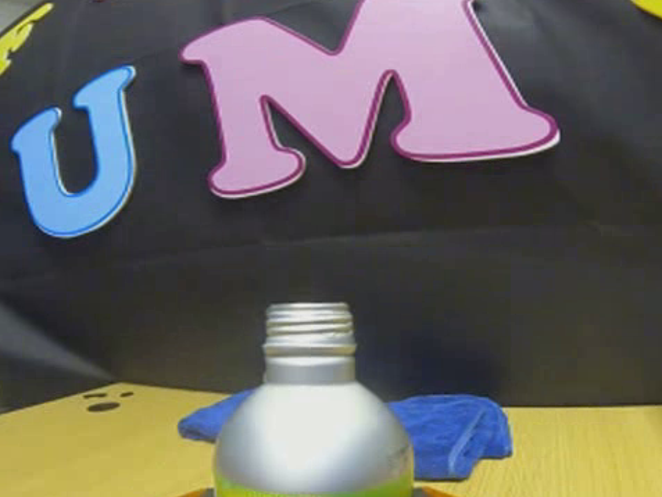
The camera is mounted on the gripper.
<question>Guess how far pixel x=301, y=364 is from the lens.
(A) 12.6 cm (B) 7.0 cm (C) 40.6 cm (D) 22.6 cm</question>
<answer>A</answer>
<question>How far does pixel x=389, y=460 lie from the point of view of this shot?
(A) 16.4 cm (B) 11.5 cm</question>
<answer>B</answer>
<question>Is pixel x=387, y=461 farther from the camera than pixel x=240, y=333, or is it the other way around?
(A) pixel x=240, y=333 (B) pixel x=387, y=461</question>
<answer>A</answer>
